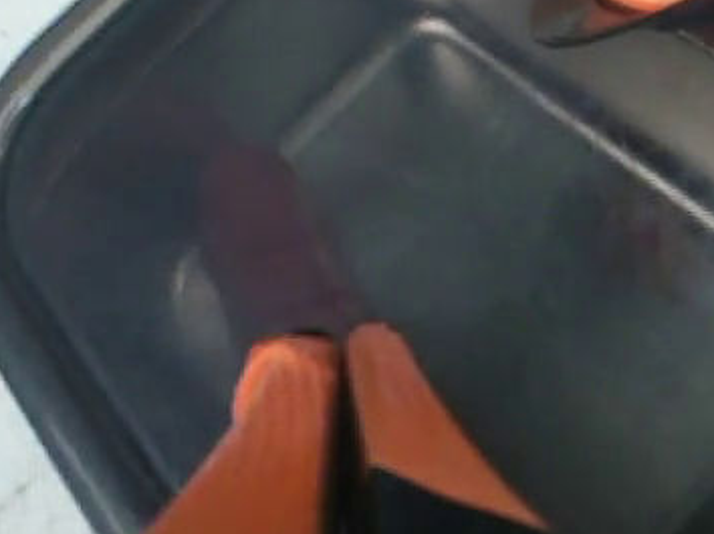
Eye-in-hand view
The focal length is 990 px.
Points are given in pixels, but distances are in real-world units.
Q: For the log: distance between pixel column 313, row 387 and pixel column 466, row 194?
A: ~12.9 cm
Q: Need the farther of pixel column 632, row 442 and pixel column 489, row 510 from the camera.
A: Pixel column 632, row 442
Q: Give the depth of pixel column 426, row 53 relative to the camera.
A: ~23.4 cm
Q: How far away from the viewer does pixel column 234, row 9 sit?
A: ~20.5 cm
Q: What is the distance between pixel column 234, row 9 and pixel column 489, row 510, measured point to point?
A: ~14.8 cm
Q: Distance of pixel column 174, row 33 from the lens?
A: ~19.7 cm
